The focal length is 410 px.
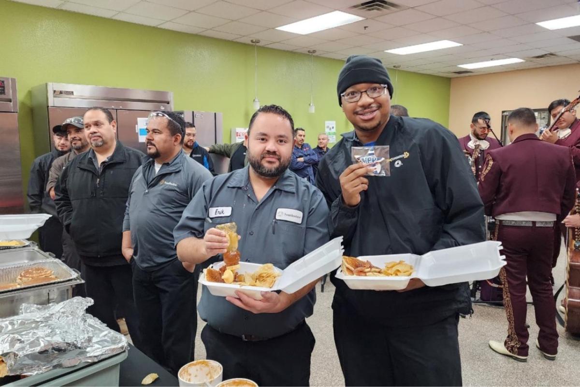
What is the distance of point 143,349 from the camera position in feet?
8.93

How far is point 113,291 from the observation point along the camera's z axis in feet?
9.98

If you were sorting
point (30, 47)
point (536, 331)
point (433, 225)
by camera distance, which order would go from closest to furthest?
point (433, 225)
point (536, 331)
point (30, 47)

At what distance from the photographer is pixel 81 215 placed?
9.49ft

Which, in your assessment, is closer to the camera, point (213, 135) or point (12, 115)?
point (12, 115)

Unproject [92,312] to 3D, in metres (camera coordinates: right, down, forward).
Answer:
(-1.43, 0.86, 2.95)

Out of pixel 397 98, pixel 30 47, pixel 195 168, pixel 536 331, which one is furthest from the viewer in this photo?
pixel 397 98

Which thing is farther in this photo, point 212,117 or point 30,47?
point 212,117

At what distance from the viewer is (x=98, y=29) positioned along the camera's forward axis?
5594 mm

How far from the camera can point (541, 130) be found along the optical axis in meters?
5.11

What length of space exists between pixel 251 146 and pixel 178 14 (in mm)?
4546

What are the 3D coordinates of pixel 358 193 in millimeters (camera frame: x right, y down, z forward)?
(246, -2, 1464)

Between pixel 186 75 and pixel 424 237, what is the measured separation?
19.0 ft

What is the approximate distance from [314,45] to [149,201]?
5.68m

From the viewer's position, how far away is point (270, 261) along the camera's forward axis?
1.62 m

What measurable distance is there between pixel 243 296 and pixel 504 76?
11290 millimetres

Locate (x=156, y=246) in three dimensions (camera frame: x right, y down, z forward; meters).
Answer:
(-0.83, 0.33, 2.52)

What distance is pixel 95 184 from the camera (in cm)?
292

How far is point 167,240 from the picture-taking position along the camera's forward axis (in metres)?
2.54

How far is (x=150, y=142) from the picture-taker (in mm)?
2666

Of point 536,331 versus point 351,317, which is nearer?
point 351,317

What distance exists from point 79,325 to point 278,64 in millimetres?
7019

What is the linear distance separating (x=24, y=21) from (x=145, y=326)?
446cm
